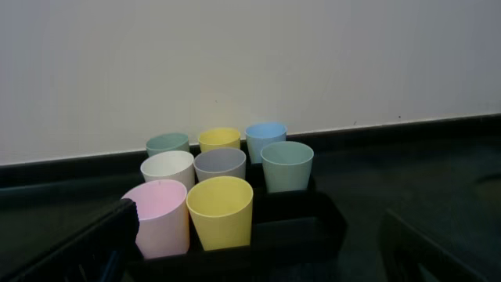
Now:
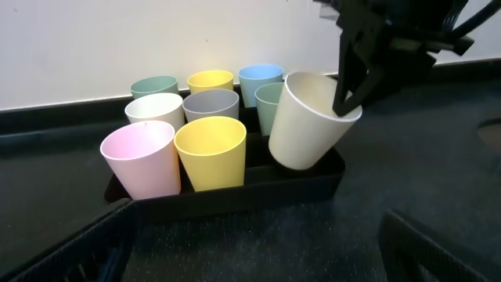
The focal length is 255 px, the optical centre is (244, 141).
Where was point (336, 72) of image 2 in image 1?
[336, 129]
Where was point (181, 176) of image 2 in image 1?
[190, 233]
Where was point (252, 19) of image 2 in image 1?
[257, 85]
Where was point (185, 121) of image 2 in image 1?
[196, 180]
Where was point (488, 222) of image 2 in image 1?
out of view
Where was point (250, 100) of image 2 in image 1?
[256, 157]
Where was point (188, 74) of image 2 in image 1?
[198, 130]
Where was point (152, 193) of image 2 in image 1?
[163, 252]
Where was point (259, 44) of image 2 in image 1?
[264, 105]
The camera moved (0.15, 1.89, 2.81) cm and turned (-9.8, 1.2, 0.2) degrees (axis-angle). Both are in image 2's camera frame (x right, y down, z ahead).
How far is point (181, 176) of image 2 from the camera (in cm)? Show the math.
In image 1: (190, 233)
Lens distortion: small
With the camera's turn undone = (190, 233) rotated by (9.8, -1.2, -0.2) degrees = (187, 187)
Parallax in y = 187 − 176 = 11 px
Pixels from centre = 187 − 141 = 46 px
Depth = (focal length × move down − pixels from centre × move ahead) ÷ parallax = (255 × 1.89 − 46 × 2.81) ÷ 11 = (481.95 − 129.26) ÷ 11 = 352.69 ÷ 11 = 32.1 cm
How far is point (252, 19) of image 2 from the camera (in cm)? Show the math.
In image 1: (257, 85)
Lens distortion: small
With the camera's turn undone = (257, 85) rotated by (9.8, -1.2, -0.2) degrees = (252, 37)
Parallax in y = 37 − 19 = 18 px
Pixels from centre = 37 − 141 = -104 px
Depth = (focal length × move down − pixels from centre × move ahead) ÷ parallax = (255 × 1.89 − (-104) × 2.81) ÷ 18 = (481.95 − (-292.24)) ÷ 18 = 774.19 ÷ 18 = 43.0 cm
